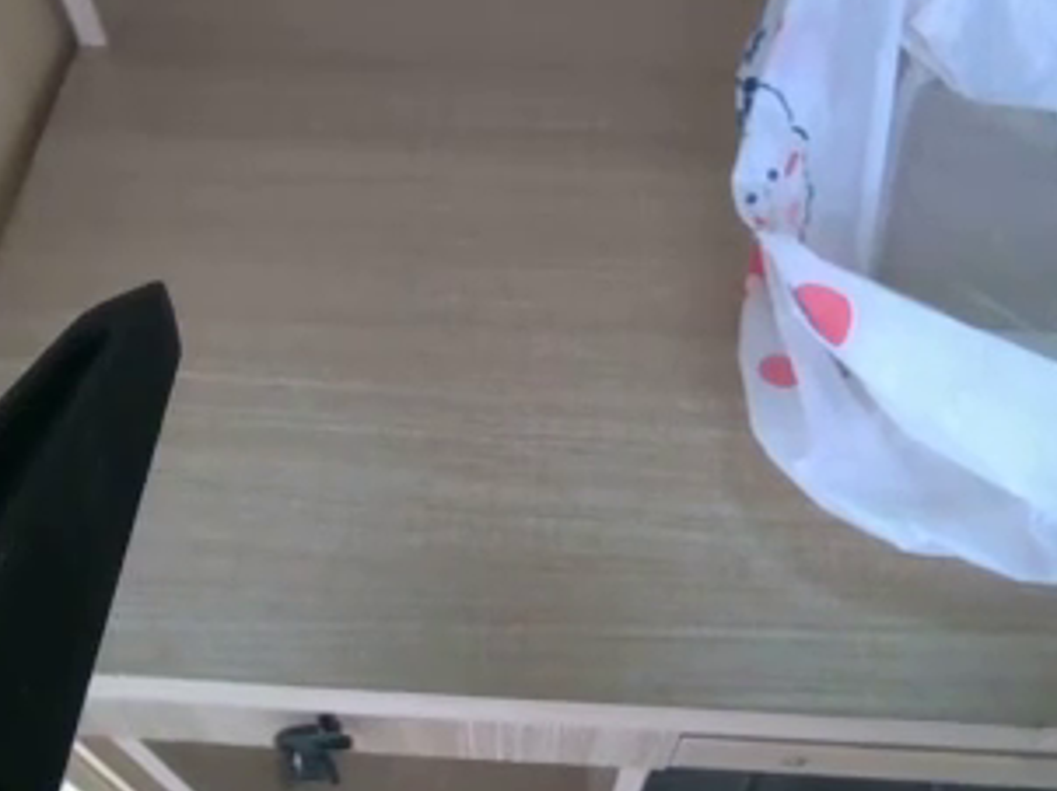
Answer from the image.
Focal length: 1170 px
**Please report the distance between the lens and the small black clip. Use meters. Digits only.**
0.466

